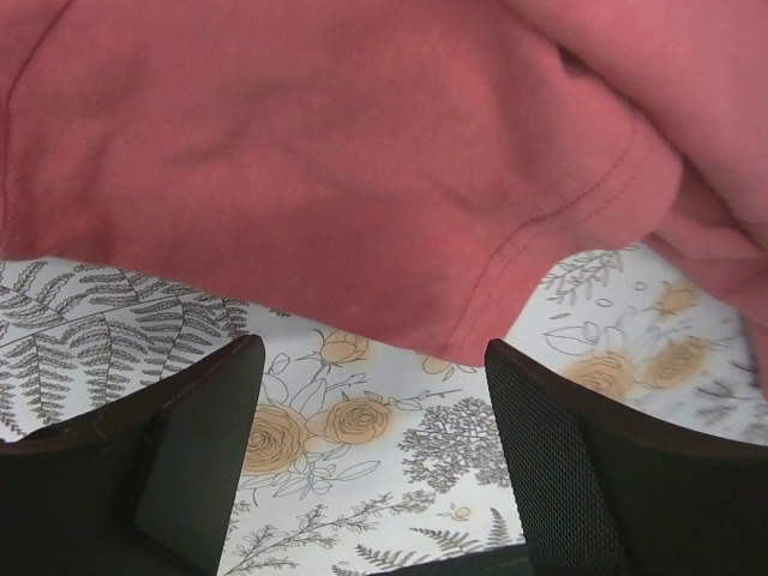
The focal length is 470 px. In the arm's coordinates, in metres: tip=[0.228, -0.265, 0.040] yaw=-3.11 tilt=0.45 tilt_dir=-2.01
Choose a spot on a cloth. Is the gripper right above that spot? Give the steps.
Cloth: pixel (427, 149)
Spot straight below the gripper: (357, 315)
Gap right in the picture ≈ 0.018 m
Gap up in the picture ≈ 0.059 m
Picture right, in the arm's axes = (cos(yaw), sin(yaw)) = (cos(-3.11), sin(-3.11)) = (-1.000, -0.032)
Picture up, in the arm's axes = (-sin(yaw), cos(yaw)) = (0.032, -1.000)
Move = gap right × picture right + gap up × picture up = 0.018 × (-1.000, -0.032) + 0.059 × (0.032, -1.000) = (-0.016, -0.060) m
Goal = tip + move = (0.228, -0.265) + (-0.016, -0.060) = (0.212, -0.325) m
Length of the move = √((-0.016)² + (-0.060)²) = 0.062 m
Lined up (within 0.02 m)? 0.062 ≥ 0.02, so no
